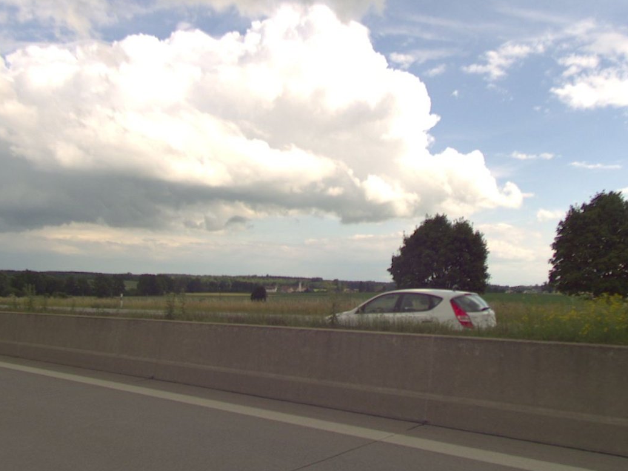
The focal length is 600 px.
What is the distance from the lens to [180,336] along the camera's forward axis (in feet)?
30.1

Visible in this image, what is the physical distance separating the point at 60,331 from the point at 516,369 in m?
9.10

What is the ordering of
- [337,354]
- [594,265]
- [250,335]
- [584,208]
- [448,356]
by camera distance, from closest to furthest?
[448,356]
[337,354]
[250,335]
[594,265]
[584,208]

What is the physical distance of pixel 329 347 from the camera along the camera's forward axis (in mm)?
7308

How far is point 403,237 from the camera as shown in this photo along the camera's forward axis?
4180 centimetres

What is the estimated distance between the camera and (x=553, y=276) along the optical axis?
36.2 m

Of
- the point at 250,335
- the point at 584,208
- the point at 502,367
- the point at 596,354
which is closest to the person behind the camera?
the point at 596,354

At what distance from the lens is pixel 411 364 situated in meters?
6.50

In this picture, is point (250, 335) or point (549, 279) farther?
point (549, 279)

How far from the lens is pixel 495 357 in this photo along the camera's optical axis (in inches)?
235

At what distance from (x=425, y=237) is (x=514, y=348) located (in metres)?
36.1

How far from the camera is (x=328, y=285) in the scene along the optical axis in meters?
8.88

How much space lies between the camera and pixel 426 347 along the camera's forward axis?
21.2ft

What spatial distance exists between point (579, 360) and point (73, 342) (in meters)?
9.08

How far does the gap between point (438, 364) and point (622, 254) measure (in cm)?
3144

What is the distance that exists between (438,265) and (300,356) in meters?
33.2

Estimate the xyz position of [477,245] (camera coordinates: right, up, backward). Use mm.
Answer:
(11326, -742, -42034)

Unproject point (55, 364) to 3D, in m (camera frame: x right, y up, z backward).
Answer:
(-4.97, -2.42, -11.46)

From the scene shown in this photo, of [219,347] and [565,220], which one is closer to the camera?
[219,347]

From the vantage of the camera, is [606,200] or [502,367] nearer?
[502,367]

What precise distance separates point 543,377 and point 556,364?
0.58ft

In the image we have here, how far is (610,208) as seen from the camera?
34.6 meters

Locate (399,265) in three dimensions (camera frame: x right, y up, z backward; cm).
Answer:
(580, -203, -4127)
